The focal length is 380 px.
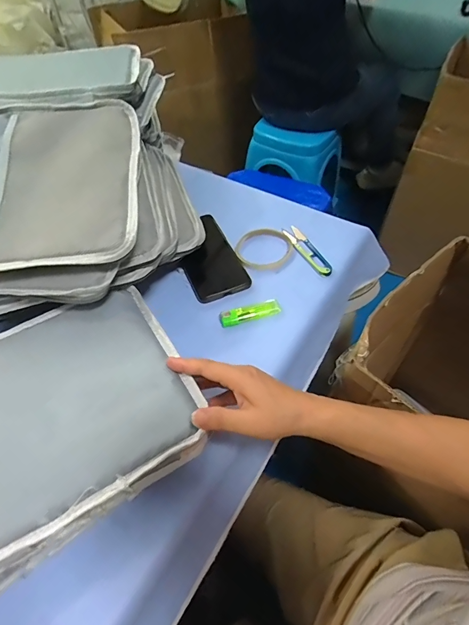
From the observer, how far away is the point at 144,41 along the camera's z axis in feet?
4.790

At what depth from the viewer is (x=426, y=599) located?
36.1cm

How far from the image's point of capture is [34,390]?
1.249ft

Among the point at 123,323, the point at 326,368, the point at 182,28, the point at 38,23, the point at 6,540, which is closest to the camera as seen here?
the point at 6,540

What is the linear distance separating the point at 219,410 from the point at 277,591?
346 mm

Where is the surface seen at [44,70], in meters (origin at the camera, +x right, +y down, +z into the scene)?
(-0.265, -0.339, 0.534)

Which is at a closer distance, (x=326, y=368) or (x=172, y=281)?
(x=172, y=281)

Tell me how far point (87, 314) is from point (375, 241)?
1.518ft

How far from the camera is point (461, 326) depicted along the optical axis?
803mm

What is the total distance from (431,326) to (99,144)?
0.759 meters

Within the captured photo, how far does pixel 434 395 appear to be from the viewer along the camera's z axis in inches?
38.55

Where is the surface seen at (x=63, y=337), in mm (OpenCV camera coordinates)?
(-185, 27, 415)

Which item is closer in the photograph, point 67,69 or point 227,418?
point 227,418

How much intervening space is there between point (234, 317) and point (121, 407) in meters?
0.192

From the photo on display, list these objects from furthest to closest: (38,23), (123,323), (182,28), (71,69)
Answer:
(38,23), (182,28), (71,69), (123,323)

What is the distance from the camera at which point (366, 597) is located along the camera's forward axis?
396 mm

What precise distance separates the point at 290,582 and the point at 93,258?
1.578 ft

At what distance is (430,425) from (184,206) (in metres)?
0.420

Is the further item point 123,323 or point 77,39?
point 77,39

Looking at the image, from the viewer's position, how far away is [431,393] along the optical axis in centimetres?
97.9

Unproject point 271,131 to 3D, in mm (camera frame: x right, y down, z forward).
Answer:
(131, -639, 1349)

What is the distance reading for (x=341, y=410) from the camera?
0.346 m

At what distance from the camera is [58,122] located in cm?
45.0
